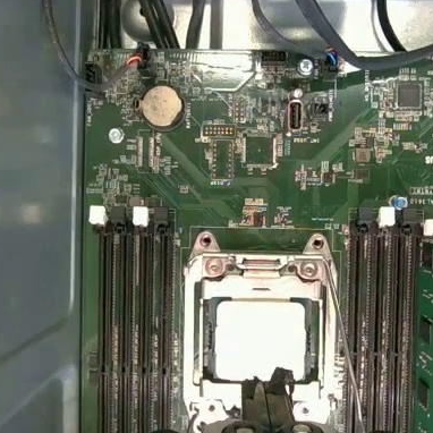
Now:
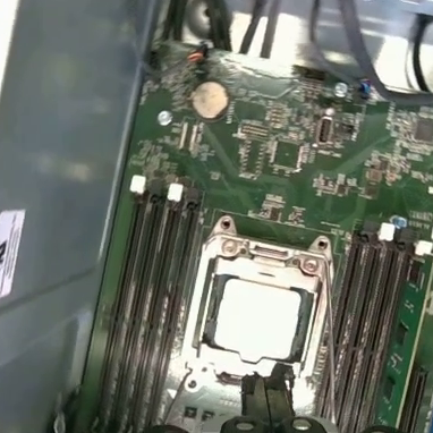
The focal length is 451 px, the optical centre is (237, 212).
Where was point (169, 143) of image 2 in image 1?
[126, 162]
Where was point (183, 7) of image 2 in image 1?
[116, 11]
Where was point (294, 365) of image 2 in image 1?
[311, 385]
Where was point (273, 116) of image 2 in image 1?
[236, 110]
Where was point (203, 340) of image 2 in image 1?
[204, 375]
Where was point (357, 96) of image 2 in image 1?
[325, 71]
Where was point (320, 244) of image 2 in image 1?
[315, 243]
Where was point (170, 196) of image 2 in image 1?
[136, 222]
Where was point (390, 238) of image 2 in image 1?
[392, 223]
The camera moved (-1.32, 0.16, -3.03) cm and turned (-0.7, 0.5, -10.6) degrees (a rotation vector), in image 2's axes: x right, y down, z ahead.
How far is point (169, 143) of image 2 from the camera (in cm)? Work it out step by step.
In image 1: (126, 162)
Lens distortion: small
Without the rotation = (126, 162) rotated by (0.7, -0.5, 10.6) degrees = (133, 136)
Disparity in x = 133 − 169 = -36 px
Pixels from centre = 133 − 237 = -104 px
Depth = (focal length × move right − pixels from centre × move ahead) ÷ disparity = (451 × (-1.32) − (-104) × (-3.03)) ÷ (-36) = (-595.32 − 315.12) ÷ (-36) = -910.44 ÷ (-36) = 25.3 cm
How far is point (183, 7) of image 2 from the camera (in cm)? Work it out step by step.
In image 1: (116, 11)
Lens distortion: small
Without the rotation = (116, 11) rotated by (0.7, -0.5, 10.6) degrees = (151, -15)
Disparity in x = 151 − 183 = -32 px
Pixels from centre = 151 − 237 = -86 px
Depth = (focal length × move right − pixels from centre × move ahead) ÷ disparity = (451 × (-1.32) − (-86) × (-3.03)) ÷ (-32) = (-595.32 − 260.58) ÷ (-32) = -855.9 ÷ (-32) = 26.7 cm
